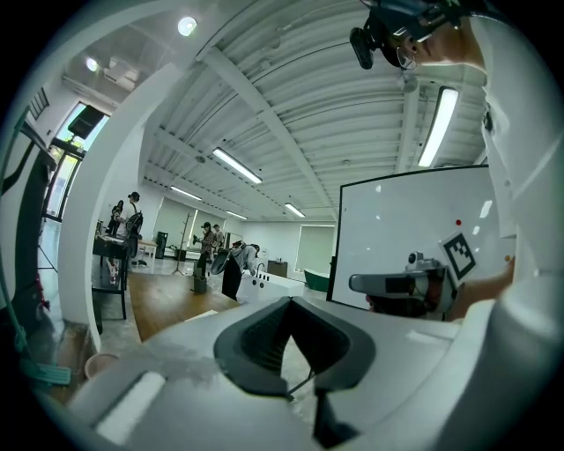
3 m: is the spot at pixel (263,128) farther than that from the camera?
no
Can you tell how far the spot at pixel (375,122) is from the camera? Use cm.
approx. 129.0 cm
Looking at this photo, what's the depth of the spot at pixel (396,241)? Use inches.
approx. 25.6 in
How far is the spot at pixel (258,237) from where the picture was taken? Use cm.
approx. 548.4 cm
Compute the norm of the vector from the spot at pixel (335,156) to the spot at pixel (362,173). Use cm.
approx. 77.7 cm
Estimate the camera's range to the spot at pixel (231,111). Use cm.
approx. 150.5 cm
